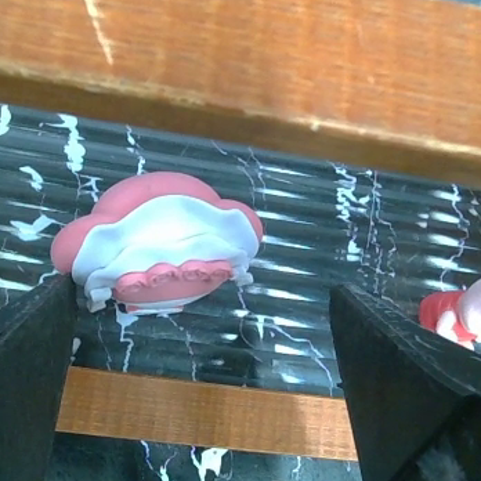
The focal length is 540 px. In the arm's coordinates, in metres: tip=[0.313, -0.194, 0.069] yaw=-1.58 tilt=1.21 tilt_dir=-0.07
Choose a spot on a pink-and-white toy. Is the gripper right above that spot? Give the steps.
Pink-and-white toy: at (159, 242)
Spot straight below the gripper: (205, 297)
Offset right in the picture ≈ -0.014 m
Offset up in the picture ≈ 0.011 m
Picture right, in the arm's axes = (cos(yaw), sin(yaw)) = (cos(-1.58), sin(-1.58)) = (-0.009, -1.000)
Picture up, in the arm's axes = (-sin(yaw), cos(yaw)) = (1.000, -0.009)
Move = offset right × picture right + offset up × picture up = -0.014 × (-0.009, -1.000) + 0.011 × (1.000, -0.009) = (0.011, 0.014) m
Target = tip + move = (0.313, -0.194) + (0.011, 0.014) = (0.324, -0.180) m
Length of the move = √(0.011² + 0.014²) = 0.018 m
Lined up (within 0.02 m)? 0.018 < 0.02, so yes
